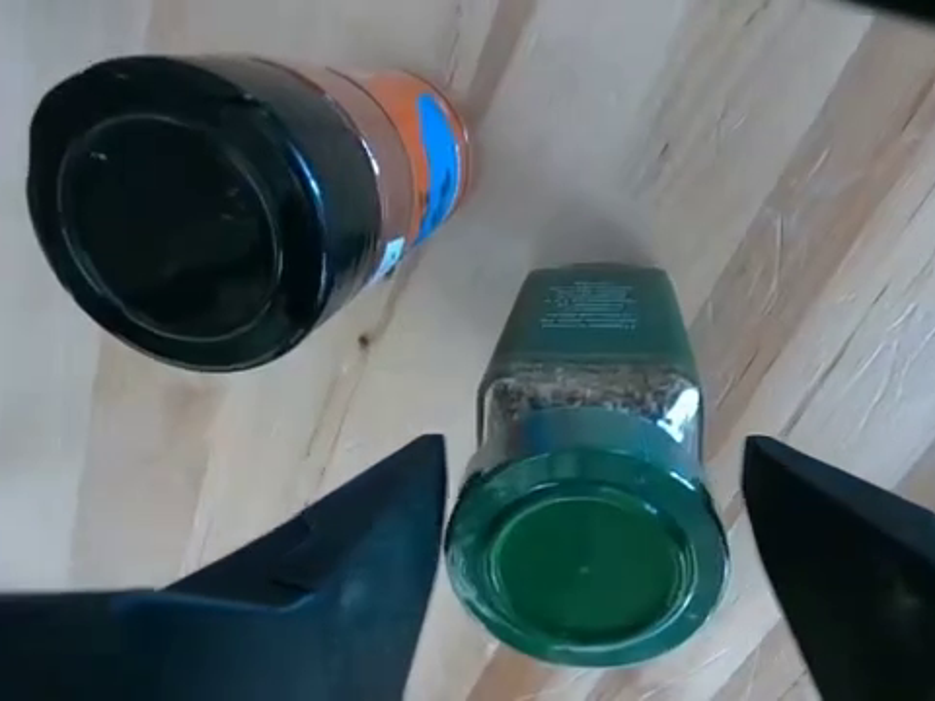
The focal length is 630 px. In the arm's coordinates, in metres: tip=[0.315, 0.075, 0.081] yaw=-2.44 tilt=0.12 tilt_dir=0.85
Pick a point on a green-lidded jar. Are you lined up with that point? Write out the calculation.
Green-lidded jar: pixel (587, 542)
Where the gripper would land: (599, 460)
Offset right in the picture ≈ -0.001 m
Offset up in the picture ≈ -0.003 m
Picture right, in the arm's axes = (cos(yaw), sin(yaw)) = (cos(-2.44), sin(-2.44)) = (-0.764, -0.645)
Picture up, in the arm's axes = (-sin(yaw), cos(yaw)) = (0.645, -0.764)
Move = offset right · picture right + offset up · picture up = -0.001 · (-0.764, -0.645) + (-0.003) · (0.645, -0.764) = (-0.001, 0.003) m
Target = tip + move = (0.315, 0.075) + (-0.001, 0.003) = (0.314, 0.078) m
Length of the move = √((-0.001)² + 0.003²) = 0.003 m
Lined up (within 0.02 m)? 0.003 < 0.02, so yes
